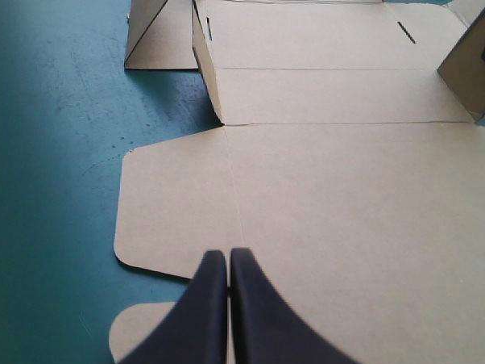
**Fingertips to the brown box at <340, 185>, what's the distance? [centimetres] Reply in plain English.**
From the end effector fingertips to the brown box at <340, 185> it is 26.7 centimetres.

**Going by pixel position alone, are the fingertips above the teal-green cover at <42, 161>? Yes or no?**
No.

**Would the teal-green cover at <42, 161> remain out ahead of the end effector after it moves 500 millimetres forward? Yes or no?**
No.

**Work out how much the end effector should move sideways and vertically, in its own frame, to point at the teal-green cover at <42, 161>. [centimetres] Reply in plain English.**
In the gripper's frame, pointing the fingers straight at the teal-green cover at <42, 161> calls for a shift of 16.3 centimetres left and 4.5 centimetres down.

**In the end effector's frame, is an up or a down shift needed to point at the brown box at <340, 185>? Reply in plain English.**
For pointing at the brown box at <340, 185>, the required vertical shift in the gripper frame is down.

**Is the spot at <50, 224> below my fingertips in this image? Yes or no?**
No.

